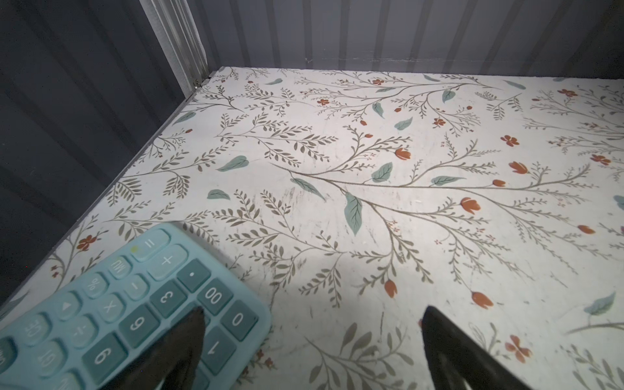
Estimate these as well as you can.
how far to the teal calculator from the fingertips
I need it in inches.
5.1 in
